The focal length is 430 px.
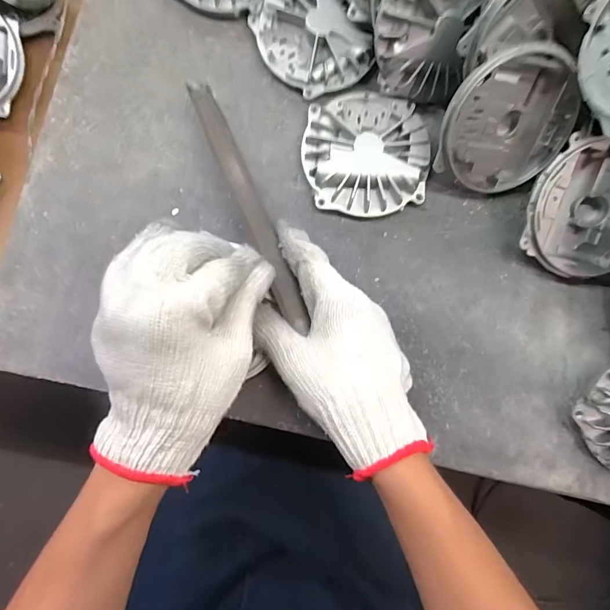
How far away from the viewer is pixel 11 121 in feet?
1.399

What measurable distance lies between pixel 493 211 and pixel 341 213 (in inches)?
5.32

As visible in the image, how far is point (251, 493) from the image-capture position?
46.6 centimetres

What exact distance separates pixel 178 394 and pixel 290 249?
13.8cm

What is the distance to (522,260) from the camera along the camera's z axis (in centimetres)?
37.3

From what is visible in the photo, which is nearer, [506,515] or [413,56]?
[413,56]

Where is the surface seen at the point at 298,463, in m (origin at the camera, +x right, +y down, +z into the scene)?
(-0.007, 0.192, 0.518)

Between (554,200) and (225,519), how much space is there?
1.403 feet

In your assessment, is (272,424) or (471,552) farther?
(272,424)

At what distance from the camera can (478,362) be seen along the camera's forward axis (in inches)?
14.22

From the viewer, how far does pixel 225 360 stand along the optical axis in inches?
10.08

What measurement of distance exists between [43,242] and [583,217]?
455 millimetres

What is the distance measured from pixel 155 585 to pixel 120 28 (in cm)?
51.9

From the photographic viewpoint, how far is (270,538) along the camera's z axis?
0.439m

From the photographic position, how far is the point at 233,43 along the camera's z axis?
38.9 cm

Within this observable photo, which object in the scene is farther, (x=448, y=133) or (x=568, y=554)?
(x=568, y=554)

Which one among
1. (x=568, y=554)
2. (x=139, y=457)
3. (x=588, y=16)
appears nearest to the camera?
(x=139, y=457)

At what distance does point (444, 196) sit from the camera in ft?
1.242

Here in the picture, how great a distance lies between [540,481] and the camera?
350 mm

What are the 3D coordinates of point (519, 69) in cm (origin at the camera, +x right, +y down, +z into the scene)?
(16.2, -17.7, 32.2)

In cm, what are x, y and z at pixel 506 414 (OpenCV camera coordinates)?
(16.7, 9.1, 35.5)

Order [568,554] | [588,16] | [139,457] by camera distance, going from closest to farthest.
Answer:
[139,457] → [588,16] → [568,554]

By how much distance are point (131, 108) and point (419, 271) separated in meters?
0.290
